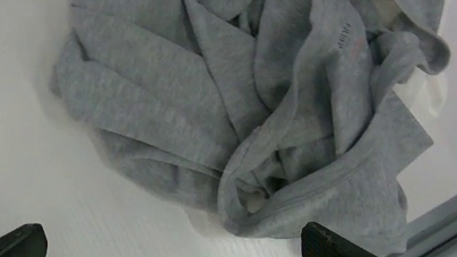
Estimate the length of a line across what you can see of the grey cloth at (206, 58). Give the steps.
Real span ≈ 21.5 cm
Edge pixels: (66, 42), (400, 81)
Span in the image = √((400 - 66)² + (81 - 42)²) = 336 px
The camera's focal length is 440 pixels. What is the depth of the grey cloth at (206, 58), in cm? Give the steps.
Distance = focal length × real span / span in the image = 440 × 21.5 / 336 = 28.2 cm
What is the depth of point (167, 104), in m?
0.29
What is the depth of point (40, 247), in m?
0.15
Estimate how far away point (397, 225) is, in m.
0.28
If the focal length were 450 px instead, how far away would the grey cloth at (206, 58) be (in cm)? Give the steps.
Distance = focal length × real span / span in the image = 450 × 21.5 / 336 = 28.8 cm
